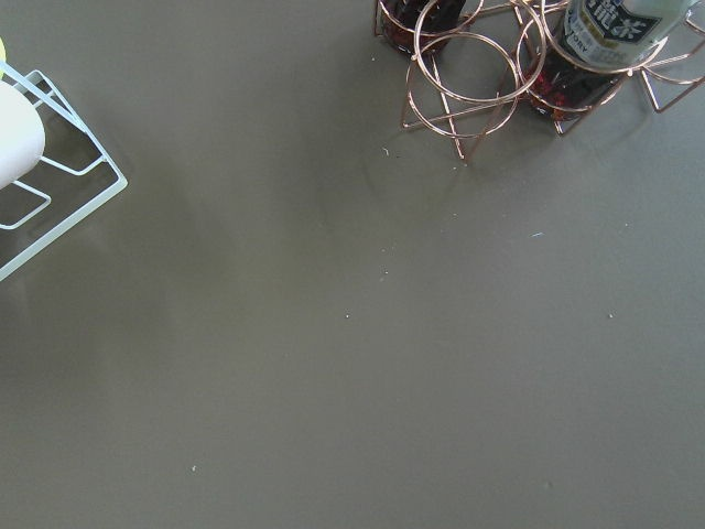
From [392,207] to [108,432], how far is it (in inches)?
11.76

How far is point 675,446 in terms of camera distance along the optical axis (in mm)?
410

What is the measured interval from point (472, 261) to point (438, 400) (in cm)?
11.8

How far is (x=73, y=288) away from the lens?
0.433 metres

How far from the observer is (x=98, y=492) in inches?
16.06

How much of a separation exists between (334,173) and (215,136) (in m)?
0.111

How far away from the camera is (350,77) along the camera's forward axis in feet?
1.509

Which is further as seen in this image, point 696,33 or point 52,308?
point 696,33

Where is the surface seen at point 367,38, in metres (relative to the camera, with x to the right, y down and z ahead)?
(0.013, -0.209, 0.466)

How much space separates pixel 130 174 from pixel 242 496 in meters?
0.287

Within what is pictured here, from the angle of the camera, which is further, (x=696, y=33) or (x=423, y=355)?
(x=696, y=33)

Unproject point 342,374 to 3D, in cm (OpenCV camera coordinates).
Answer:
(-0.9, 8.7, 42.0)

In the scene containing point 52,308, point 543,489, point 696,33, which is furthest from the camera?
point 696,33

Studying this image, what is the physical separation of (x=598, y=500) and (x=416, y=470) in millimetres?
145

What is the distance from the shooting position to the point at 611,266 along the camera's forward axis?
1.421 ft

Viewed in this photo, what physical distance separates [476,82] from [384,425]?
0.309 meters

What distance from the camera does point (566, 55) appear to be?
366 millimetres

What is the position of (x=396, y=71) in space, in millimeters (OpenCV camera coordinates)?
(39, -177, 461)

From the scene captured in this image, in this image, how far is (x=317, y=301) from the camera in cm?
43.0

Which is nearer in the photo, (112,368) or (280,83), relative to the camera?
(112,368)

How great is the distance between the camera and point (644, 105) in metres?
0.455

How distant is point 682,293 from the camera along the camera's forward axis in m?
0.429

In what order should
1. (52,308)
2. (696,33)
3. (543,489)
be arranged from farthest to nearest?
(696,33) > (52,308) > (543,489)
